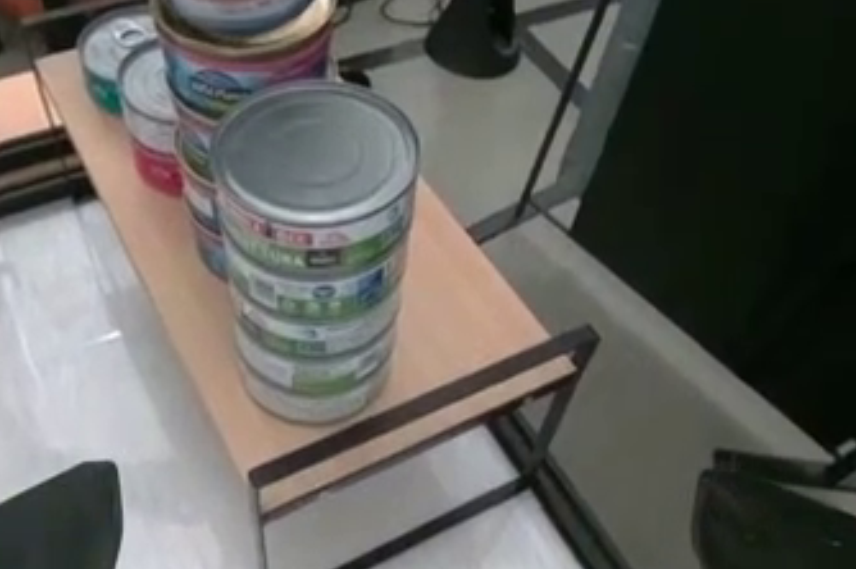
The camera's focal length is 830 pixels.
<question>Between saying the tin @ <219, 67> is on the photo's right and saying it is on the photo's left, which is the mistake, the second or the first?</question>
<answer>the first</answer>
<question>Moving sideways, through which edge could the tin @ <219, 67> leave the frame only after the longer trip: left or right?</question>
<answer>right</answer>
